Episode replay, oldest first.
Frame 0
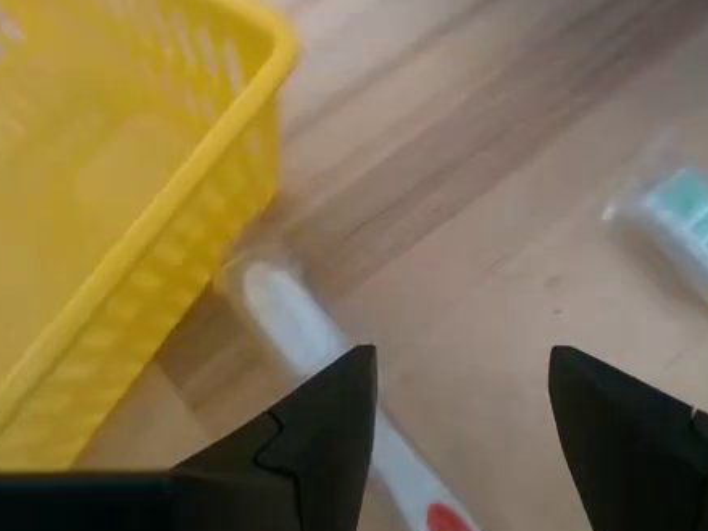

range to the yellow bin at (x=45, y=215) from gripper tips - 12.5 cm
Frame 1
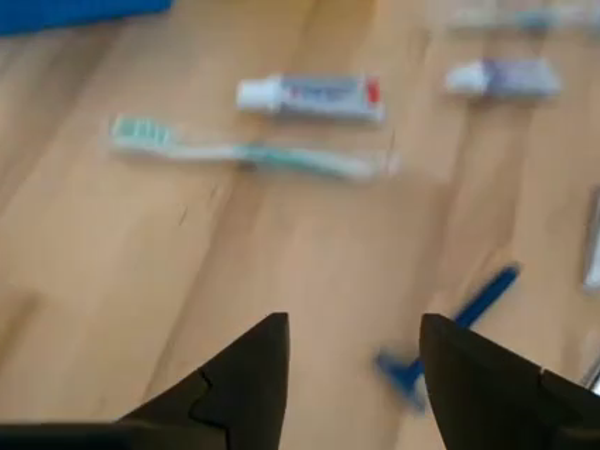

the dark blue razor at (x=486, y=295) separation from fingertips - 19.6 cm
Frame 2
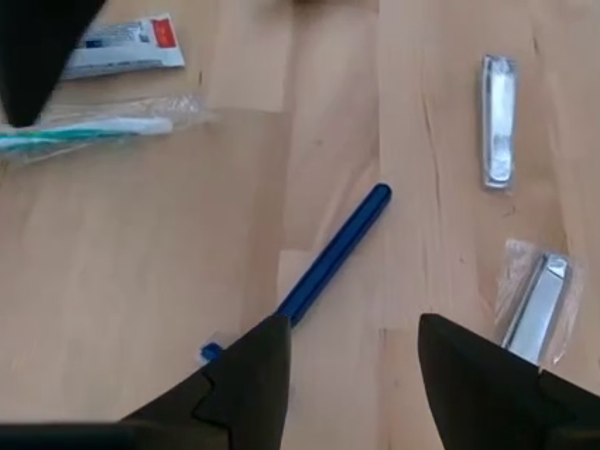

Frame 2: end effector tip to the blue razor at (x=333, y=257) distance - 9.6 cm
